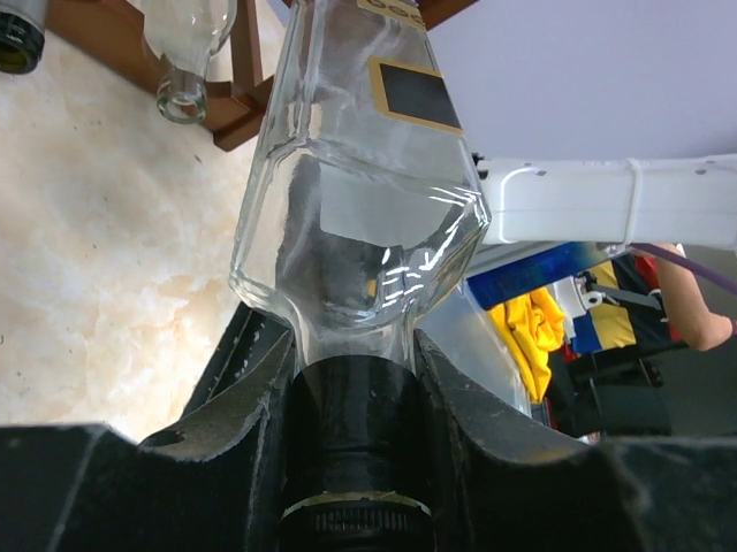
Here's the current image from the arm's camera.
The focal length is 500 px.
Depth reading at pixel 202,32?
around 325mm
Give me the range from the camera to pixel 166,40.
around 313mm
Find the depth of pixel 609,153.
around 676mm
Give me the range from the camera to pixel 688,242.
around 345mm
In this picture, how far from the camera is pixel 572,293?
around 1276mm
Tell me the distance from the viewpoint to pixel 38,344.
around 217mm
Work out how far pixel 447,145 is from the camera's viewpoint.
around 147mm
